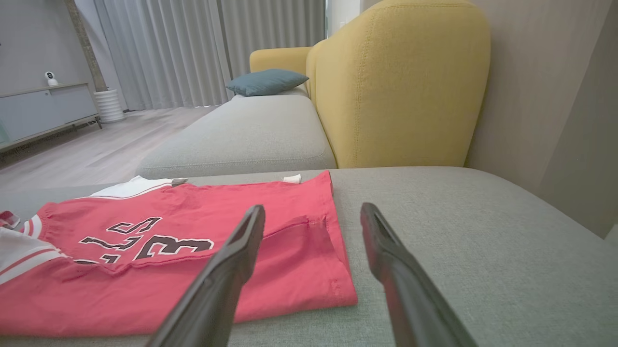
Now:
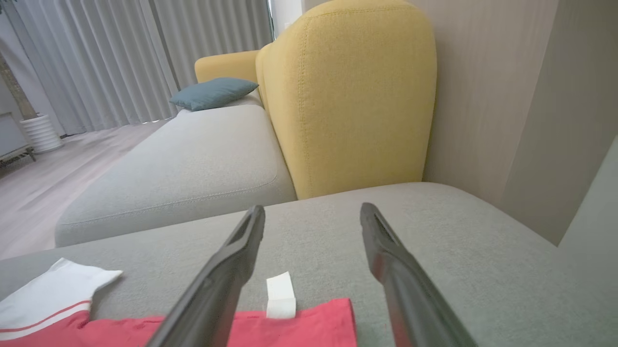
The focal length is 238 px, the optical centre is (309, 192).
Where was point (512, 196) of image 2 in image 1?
[549, 187]
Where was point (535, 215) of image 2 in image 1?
[571, 213]
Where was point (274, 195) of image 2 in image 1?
[320, 167]
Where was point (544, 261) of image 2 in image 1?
[569, 228]
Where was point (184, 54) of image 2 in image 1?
[241, 47]
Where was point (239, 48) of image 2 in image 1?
[292, 44]
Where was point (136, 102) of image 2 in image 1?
[192, 87]
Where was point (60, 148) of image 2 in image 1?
[122, 120]
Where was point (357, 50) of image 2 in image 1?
[417, 39]
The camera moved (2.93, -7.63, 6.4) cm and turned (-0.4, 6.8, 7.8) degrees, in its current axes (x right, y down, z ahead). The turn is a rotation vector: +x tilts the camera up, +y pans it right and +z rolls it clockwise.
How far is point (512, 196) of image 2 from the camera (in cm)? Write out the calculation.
Same point in image 1: (549, 187)
Lens distortion: too large to triangulate
Depth ≈ 41.2 cm
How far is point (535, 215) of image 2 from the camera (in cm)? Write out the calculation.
Same point in image 1: (571, 213)
Lens distortion: too large to triangulate
Depth ≈ 45.7 cm
